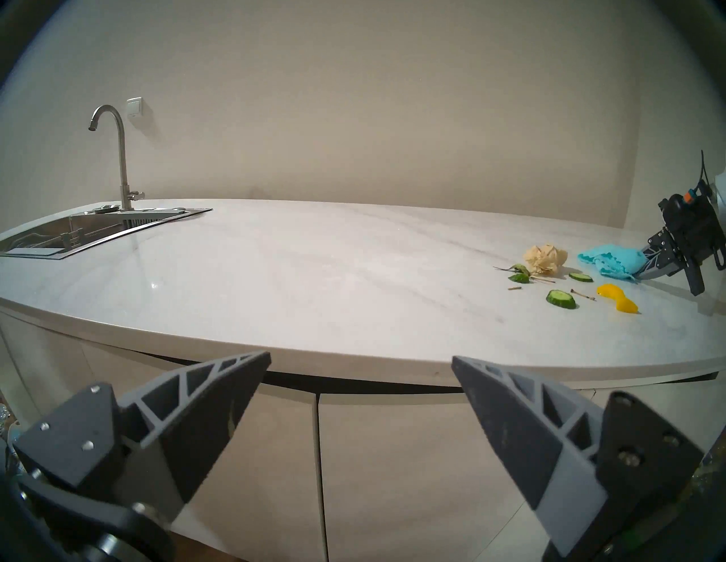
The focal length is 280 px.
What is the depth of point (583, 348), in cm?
18.4
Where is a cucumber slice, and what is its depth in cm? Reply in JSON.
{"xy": [563, 299], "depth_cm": 25.0}
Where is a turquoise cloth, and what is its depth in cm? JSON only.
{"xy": [618, 262], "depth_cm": 34.4}
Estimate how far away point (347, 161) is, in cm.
101.5
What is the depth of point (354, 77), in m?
0.903
